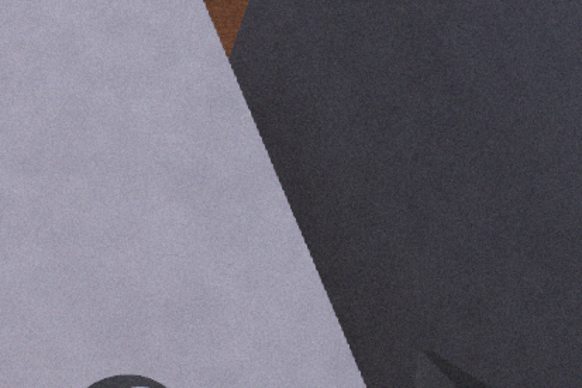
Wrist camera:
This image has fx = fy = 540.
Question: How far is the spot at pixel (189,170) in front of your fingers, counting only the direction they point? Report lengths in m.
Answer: 0.407 m

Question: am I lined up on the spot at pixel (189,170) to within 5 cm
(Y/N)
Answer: Y

